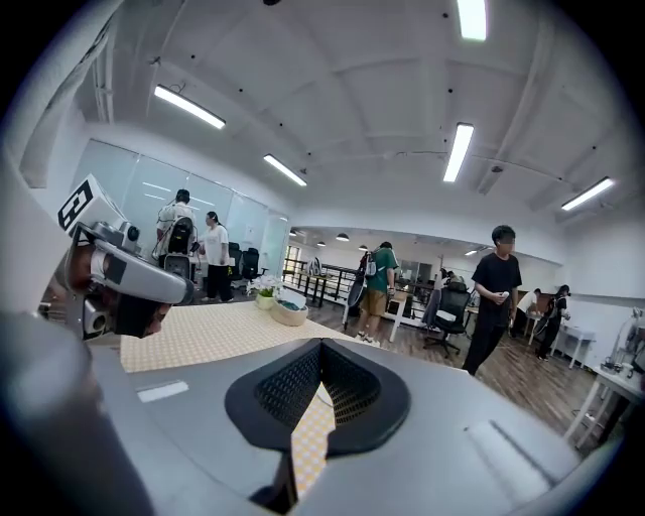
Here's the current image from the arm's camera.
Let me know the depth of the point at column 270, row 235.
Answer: 172.3 in.
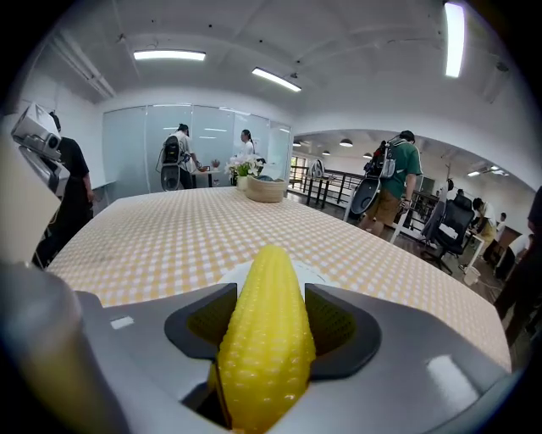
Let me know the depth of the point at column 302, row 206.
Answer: 19.8 in.
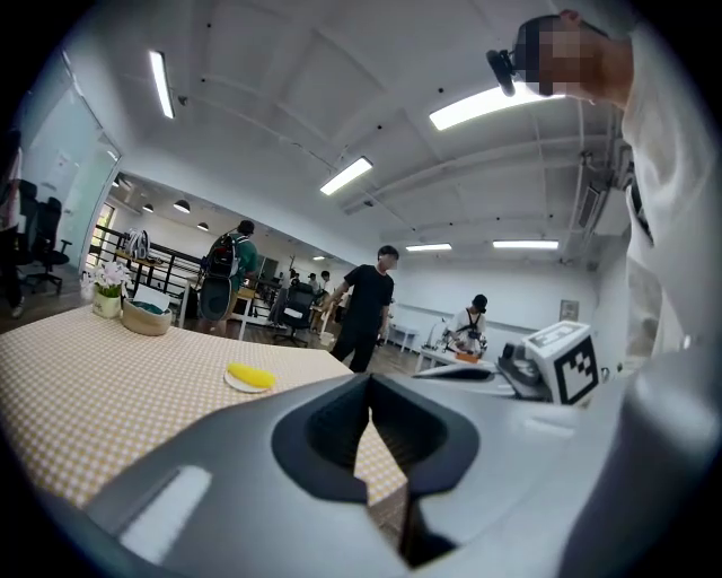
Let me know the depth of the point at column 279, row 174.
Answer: 124.9 in.
